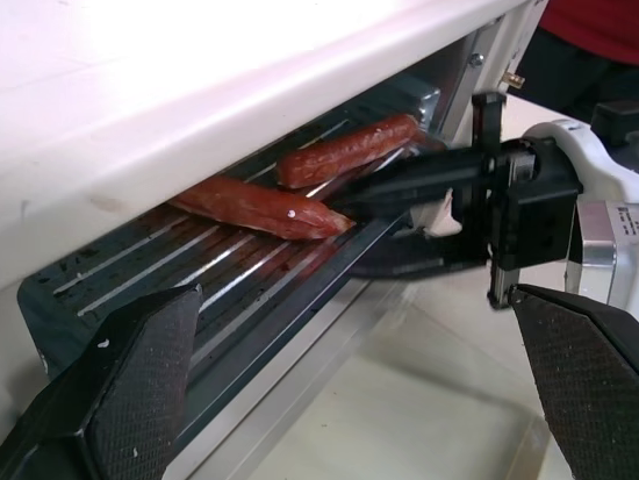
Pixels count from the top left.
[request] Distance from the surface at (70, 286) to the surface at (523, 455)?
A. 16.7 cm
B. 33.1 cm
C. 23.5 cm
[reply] C.
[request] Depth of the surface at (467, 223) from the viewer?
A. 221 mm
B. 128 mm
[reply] A.
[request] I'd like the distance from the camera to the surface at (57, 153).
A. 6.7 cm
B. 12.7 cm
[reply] A.
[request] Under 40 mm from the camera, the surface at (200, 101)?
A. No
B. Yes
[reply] A.
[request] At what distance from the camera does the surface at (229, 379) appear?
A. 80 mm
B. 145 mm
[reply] B.
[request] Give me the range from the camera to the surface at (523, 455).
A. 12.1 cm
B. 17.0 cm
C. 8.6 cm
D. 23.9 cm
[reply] D.
